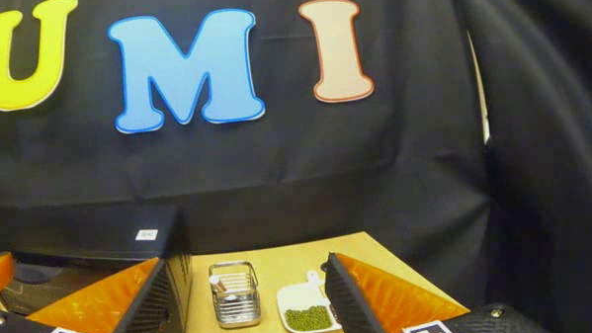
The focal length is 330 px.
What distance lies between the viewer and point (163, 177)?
63.7 cm

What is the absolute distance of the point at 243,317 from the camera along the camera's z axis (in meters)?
0.432

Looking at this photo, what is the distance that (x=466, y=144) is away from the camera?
0.785m

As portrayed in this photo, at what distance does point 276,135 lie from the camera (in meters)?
0.678

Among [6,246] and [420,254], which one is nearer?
[6,246]

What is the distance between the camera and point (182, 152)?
638 mm

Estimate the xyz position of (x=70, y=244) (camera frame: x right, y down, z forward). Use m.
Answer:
(-0.300, 0.135, 0.344)

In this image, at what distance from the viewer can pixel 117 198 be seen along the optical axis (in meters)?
0.622

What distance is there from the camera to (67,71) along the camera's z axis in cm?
54.1

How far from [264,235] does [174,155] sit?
285mm

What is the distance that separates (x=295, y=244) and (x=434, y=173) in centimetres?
40.7

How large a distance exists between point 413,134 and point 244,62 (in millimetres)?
452

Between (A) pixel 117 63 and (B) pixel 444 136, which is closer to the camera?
(A) pixel 117 63

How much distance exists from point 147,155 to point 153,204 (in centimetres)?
12.3

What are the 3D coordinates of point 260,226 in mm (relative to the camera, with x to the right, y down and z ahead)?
(-76, 155, 700)

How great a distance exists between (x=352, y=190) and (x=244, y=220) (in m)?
0.259

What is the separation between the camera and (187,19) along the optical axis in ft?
1.940

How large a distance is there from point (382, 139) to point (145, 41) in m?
0.602

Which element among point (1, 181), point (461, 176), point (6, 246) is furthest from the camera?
point (461, 176)

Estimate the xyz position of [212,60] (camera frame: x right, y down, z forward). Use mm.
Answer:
(-172, -254, 620)

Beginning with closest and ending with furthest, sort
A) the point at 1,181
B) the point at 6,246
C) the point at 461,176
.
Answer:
the point at 6,246 < the point at 1,181 < the point at 461,176

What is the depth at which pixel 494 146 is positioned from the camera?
0.740 meters

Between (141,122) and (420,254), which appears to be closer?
(141,122)
